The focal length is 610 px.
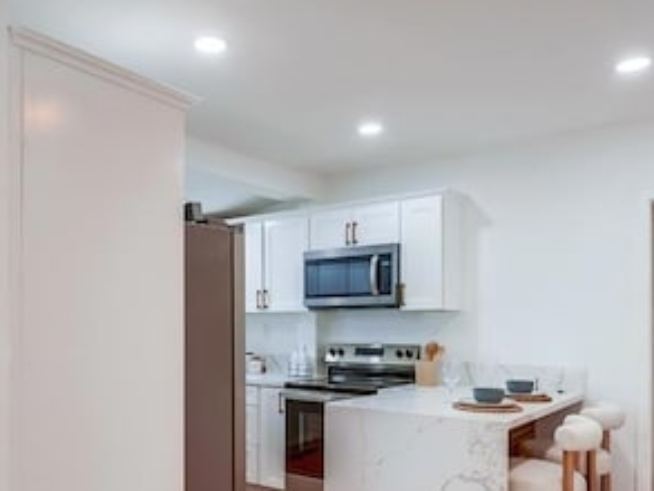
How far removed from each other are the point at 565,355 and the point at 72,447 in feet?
10.4

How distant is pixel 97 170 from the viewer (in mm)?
2147

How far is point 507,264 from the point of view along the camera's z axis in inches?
173

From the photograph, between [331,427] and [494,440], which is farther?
[331,427]

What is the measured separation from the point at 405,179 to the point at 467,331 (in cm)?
127

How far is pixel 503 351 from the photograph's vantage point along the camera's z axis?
432 centimetres

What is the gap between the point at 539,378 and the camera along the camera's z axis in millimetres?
4075

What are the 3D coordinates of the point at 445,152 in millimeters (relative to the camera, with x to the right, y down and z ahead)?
(824, -637, 4666)

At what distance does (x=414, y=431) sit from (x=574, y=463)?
0.71 meters

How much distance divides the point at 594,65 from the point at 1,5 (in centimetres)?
260

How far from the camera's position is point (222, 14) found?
2541mm

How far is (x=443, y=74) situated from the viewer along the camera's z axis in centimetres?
324

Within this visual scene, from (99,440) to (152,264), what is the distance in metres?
0.69

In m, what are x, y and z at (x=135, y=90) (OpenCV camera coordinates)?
(-0.73, -0.57, 2.32)

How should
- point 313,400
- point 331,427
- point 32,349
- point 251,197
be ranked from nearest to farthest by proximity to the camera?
point 32,349
point 331,427
point 313,400
point 251,197

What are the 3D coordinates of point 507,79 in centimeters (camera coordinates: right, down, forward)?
(88, -81, 333)

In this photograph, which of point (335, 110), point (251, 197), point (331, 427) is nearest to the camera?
point (331, 427)

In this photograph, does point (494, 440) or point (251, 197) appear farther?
point (251, 197)

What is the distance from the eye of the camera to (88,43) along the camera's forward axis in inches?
108

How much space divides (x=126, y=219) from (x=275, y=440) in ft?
9.65

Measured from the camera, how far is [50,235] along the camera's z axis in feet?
6.42

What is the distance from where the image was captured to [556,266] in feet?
13.7

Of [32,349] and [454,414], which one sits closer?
[32,349]
